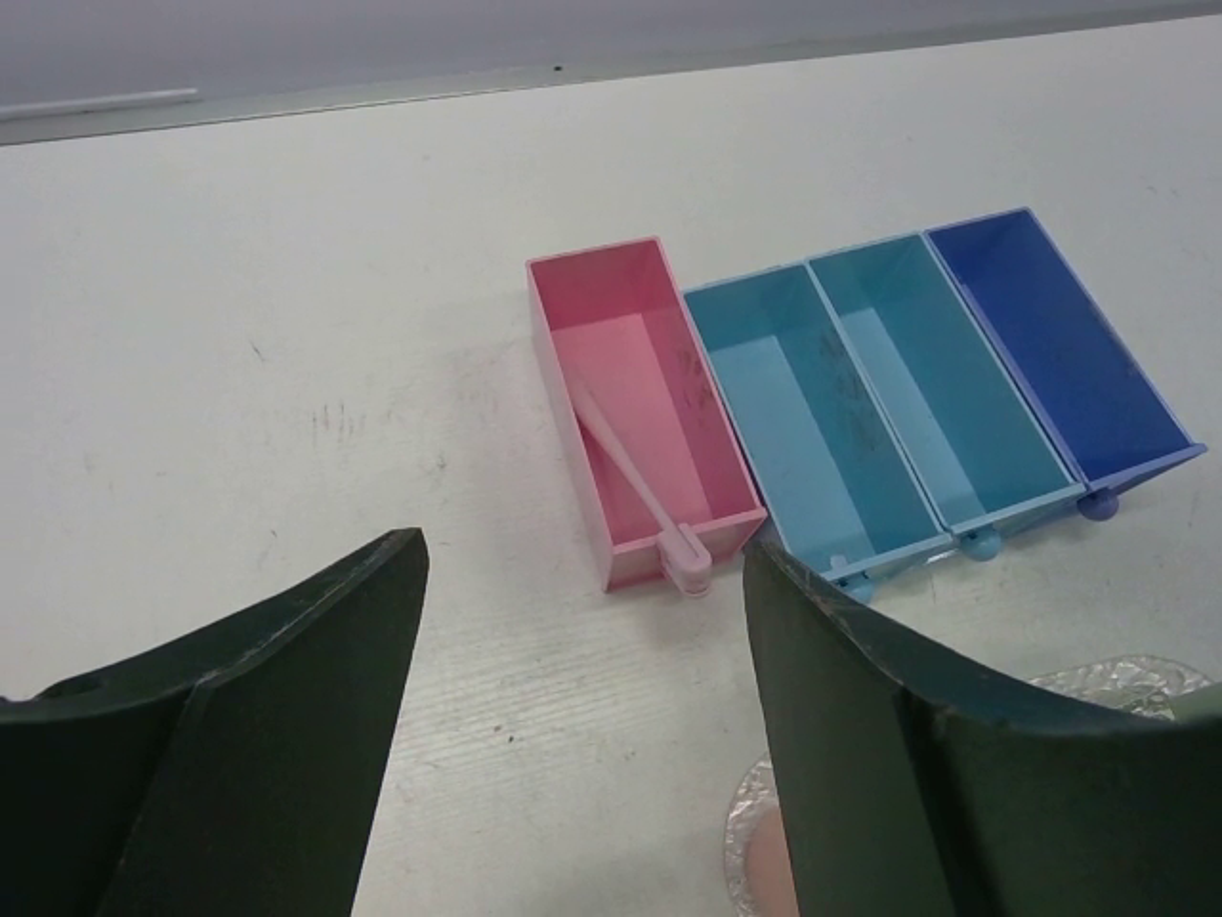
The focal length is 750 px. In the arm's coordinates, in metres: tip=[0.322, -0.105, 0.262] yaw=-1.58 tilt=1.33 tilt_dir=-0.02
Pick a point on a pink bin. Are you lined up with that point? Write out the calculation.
Pink bin: pixel (613, 325)
Where the gripper would land if it went straight down: (562, 717)
Gap right in the picture ≈ 0.021 m
Gap up in the picture ≈ 0.225 m
Picture right, in the arm's axes = (cos(yaw), sin(yaw)) = (cos(-1.58), sin(-1.58)) = (-0.009, -1.000)
Picture up, in the arm's axes = (-sin(yaw), cos(yaw)) = (1.000, -0.009)
Move = gap right * picture right + gap up * picture up = 0.021 * (-0.009, -1.000) + 0.225 * (1.000, -0.009) = (0.225, -0.023) m
Goal = tip + move = (0.322, -0.105) + (0.225, -0.023) = (0.547, -0.128) m
Length of the move = sqrt(0.225^2 + (-0.023)^2) = 0.226 m
Lined up (within 0.02 m)? 0.226 >= 0.02, so no
